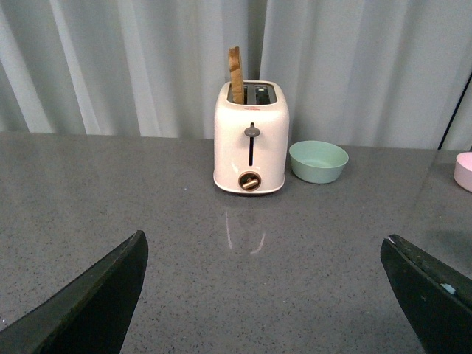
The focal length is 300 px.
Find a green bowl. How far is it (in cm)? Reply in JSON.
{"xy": [310, 158], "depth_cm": 67.1}
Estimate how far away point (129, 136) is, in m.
0.79
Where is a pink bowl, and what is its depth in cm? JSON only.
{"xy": [462, 172], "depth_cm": 58.6}
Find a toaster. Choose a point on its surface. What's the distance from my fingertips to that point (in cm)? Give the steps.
Where the fingertips would meet: at (261, 243), depth ~ 10.2 cm
Toaster: at (251, 129), depth ~ 44.8 cm
Ahead = object depth - fingertip depth = 44.8 - 10.2 = 34.6 cm
Right of the fingertips ~ 1.6 cm
Down from the fingertips ~ -10.0 cm
Distance = sqrt(ahead**2 + right**2 + down**2) = sqrt(34.6**2 + 1.6**2 + (-10.0)**2) = 36.1 cm
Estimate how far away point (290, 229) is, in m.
0.47
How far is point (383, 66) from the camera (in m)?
0.65
